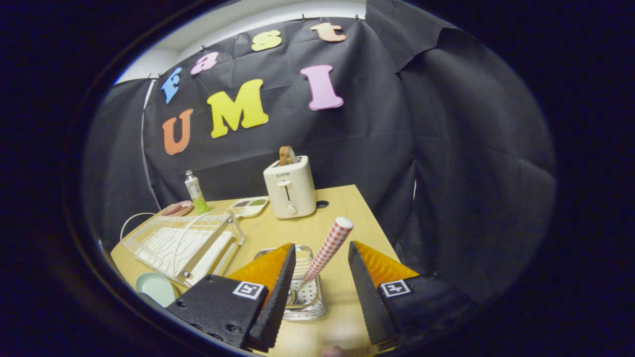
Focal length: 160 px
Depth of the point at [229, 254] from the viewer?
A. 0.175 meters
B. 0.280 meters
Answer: B
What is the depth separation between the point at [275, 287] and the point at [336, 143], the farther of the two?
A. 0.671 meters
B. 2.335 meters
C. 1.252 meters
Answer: A
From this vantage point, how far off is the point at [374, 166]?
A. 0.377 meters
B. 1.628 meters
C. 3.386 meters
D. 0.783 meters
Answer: D
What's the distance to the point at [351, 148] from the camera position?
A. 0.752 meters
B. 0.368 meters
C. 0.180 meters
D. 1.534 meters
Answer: A
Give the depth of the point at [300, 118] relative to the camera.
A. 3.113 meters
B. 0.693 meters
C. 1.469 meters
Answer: B
